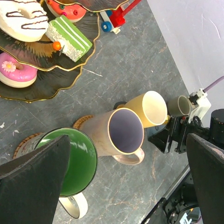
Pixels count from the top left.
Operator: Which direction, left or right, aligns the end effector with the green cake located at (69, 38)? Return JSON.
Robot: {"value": "left"}
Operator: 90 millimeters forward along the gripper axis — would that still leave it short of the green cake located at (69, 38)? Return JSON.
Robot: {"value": true}
